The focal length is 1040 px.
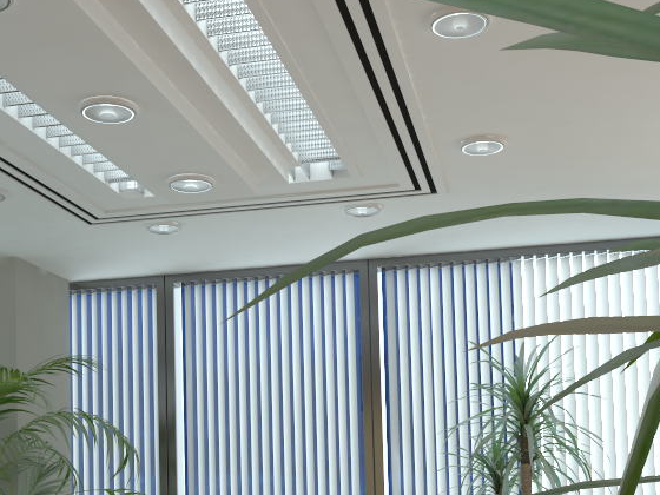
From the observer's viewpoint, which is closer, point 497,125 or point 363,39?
point 363,39

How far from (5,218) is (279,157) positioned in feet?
6.31

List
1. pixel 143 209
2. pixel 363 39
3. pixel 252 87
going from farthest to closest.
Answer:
pixel 143 209 > pixel 252 87 > pixel 363 39

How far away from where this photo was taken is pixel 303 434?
24.2 feet

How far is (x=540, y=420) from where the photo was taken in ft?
23.2

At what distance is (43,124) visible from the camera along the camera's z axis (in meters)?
4.84

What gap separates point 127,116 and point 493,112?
1653 millimetres

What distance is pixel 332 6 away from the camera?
3.78 m

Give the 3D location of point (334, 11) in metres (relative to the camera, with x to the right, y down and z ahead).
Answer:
(0.01, -0.80, 3.81)

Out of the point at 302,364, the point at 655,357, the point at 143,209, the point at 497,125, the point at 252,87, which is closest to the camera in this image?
the point at 252,87

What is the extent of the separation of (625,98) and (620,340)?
2.73m

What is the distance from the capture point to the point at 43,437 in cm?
710

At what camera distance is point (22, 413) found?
6.88m

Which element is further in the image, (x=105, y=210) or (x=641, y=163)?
(x=105, y=210)

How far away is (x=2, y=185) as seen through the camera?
5600mm

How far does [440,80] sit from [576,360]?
325cm

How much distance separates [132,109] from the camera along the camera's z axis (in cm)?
409

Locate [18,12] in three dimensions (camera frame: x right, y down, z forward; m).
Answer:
(-0.96, -0.71, 3.37)

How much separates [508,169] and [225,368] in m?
2.94

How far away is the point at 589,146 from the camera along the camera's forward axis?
5300 millimetres

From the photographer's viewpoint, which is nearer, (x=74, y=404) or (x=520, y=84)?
(x=520, y=84)

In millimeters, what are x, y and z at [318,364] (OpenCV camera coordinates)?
(-80, 834, 7437)

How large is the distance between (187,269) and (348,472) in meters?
1.86
